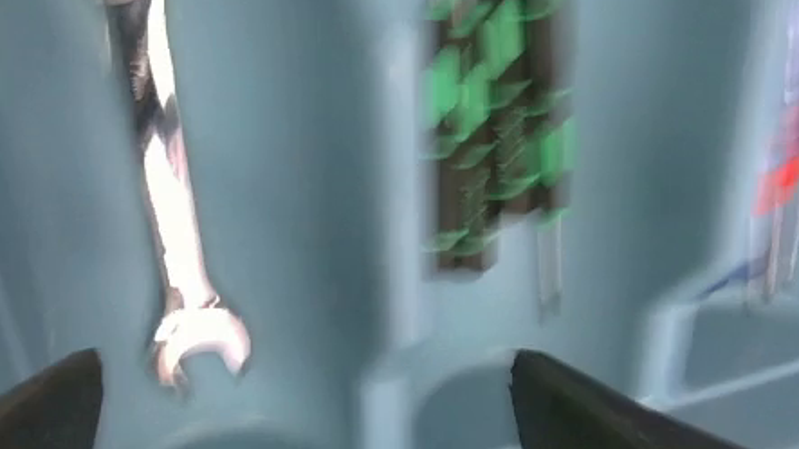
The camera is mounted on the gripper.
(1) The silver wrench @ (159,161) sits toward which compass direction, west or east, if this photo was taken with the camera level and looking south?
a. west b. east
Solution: b
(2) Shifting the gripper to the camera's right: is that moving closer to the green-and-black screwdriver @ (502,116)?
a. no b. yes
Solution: b
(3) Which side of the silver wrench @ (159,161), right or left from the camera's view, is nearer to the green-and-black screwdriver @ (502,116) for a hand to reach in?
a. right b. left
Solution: a
